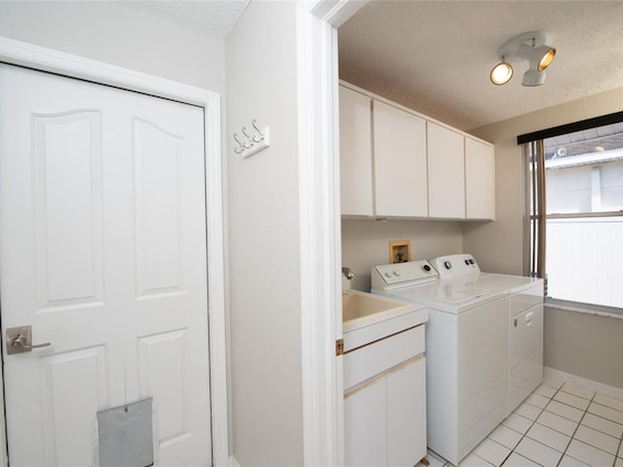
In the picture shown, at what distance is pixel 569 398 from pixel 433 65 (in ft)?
9.02

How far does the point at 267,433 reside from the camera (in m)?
1.24

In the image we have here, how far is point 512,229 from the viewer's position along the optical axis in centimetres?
256

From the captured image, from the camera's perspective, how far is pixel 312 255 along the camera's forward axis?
0.94 meters

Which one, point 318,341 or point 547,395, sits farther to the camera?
point 547,395

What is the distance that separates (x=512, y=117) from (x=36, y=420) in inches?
151

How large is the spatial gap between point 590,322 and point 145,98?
3.52 meters

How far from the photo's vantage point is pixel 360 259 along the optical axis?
210cm

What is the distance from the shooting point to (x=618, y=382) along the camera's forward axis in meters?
2.04

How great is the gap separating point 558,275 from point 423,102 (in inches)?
76.9

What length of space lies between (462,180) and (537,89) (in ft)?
2.75

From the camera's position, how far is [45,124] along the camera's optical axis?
121 centimetres

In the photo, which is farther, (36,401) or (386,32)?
(386,32)

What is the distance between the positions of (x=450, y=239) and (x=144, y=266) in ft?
8.89

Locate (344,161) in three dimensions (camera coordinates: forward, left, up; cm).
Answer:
(151, -19, 40)

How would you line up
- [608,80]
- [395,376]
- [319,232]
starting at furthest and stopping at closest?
[608,80], [395,376], [319,232]

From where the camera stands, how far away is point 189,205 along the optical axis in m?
1.48

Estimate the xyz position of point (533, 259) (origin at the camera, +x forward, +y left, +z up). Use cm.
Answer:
(244, -207, -24)

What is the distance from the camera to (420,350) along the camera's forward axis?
1.49 meters

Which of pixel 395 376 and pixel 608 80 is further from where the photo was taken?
pixel 608 80

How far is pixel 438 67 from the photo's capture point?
1.75 meters

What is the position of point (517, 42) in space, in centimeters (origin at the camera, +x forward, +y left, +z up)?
(147, -115, 107)

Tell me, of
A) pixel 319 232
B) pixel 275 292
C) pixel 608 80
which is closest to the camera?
pixel 319 232
